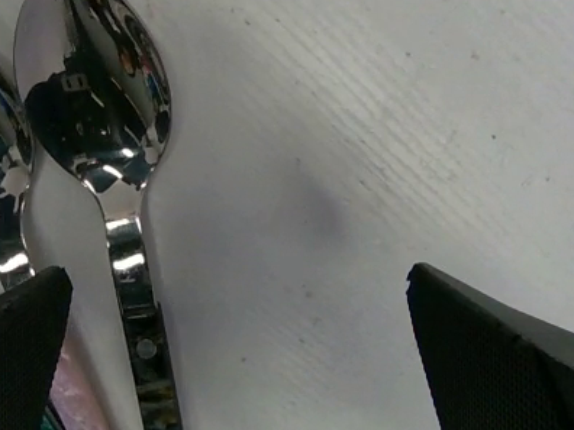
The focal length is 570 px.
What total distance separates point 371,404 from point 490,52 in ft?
0.401

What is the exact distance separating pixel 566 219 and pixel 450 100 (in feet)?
0.188

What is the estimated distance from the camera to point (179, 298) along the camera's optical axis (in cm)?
18.2

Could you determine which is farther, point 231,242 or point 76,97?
point 231,242

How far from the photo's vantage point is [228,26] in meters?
0.164

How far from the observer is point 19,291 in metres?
0.117

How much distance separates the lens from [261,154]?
174 millimetres

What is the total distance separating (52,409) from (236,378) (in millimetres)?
61

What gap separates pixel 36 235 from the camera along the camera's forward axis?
0.170 m

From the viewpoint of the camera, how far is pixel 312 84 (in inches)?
6.75

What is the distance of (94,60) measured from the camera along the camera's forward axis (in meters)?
0.141

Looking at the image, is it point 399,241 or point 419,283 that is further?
point 399,241

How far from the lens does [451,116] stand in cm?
18.0

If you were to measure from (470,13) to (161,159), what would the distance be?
4.04 inches

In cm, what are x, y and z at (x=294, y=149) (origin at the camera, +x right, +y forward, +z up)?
(0.2, 17.5, 2.0)

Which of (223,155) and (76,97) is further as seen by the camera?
(223,155)

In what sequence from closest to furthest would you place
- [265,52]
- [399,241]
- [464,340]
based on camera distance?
[464,340] < [265,52] < [399,241]

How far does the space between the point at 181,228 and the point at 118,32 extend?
62 millimetres

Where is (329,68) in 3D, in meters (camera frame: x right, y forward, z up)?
(0.013, 0.171, 0.044)

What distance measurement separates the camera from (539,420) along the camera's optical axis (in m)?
0.087

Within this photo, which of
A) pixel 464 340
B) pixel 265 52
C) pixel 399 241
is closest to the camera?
pixel 464 340

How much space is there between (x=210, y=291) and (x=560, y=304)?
0.119 m

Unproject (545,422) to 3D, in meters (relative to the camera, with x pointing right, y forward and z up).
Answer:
(0.037, 0.086, -0.030)
